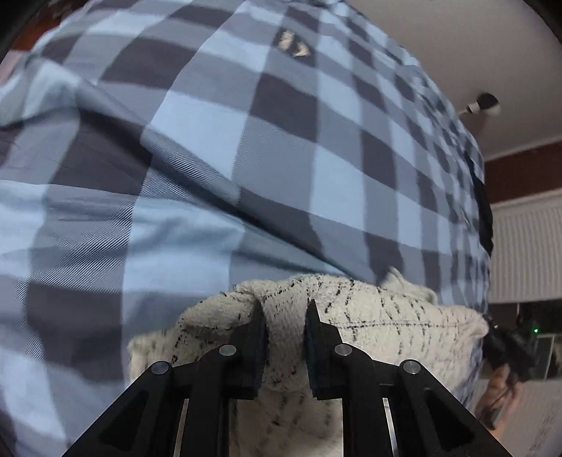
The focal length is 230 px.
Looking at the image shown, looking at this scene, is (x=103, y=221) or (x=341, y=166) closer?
(x=103, y=221)

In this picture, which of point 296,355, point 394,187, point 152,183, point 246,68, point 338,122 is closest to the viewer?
point 296,355

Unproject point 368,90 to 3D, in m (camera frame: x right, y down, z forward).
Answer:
(0.156, -0.256, 0.336)

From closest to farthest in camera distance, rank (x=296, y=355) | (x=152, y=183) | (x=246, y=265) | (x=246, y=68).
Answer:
(x=296, y=355) → (x=152, y=183) → (x=246, y=265) → (x=246, y=68)

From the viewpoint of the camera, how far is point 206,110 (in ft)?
0.562

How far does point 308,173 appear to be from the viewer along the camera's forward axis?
0.215 metres

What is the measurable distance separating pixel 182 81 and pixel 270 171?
0.124 meters

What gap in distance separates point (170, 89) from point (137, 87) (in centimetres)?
3.2

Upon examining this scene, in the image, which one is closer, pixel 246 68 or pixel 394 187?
pixel 246 68

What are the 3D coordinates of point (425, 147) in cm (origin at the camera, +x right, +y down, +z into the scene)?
(33.0, -19.3, 42.1)

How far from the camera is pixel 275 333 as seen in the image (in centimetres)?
10.4

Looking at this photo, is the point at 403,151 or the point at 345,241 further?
the point at 403,151

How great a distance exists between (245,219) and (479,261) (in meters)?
0.866

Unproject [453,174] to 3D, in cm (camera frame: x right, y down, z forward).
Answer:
(50.0, -16.9, 51.0)

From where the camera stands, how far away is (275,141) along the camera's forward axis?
0.202 metres

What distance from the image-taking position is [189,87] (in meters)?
0.166

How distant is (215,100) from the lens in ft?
0.583

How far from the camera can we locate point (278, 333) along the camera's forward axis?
10.4 cm

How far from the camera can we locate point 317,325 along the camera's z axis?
0.095 m

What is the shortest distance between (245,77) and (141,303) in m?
0.230

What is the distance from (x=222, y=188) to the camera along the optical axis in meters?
0.161

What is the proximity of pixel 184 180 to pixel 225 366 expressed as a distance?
131 mm

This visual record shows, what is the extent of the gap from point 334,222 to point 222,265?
118 millimetres
